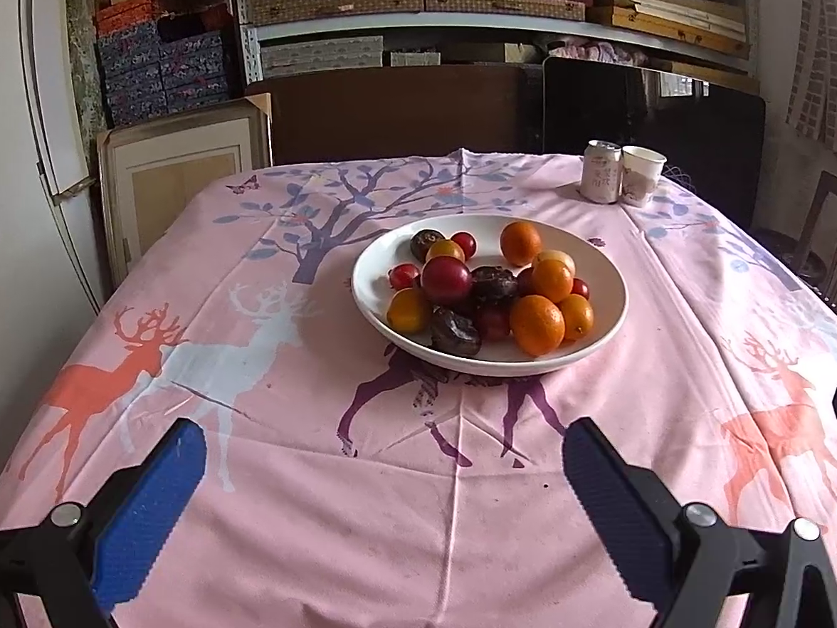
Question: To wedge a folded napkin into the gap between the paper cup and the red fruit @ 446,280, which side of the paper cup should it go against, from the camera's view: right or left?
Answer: left

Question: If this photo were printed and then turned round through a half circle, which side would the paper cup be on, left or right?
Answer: left

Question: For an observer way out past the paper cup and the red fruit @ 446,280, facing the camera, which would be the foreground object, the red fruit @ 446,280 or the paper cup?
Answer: the paper cup

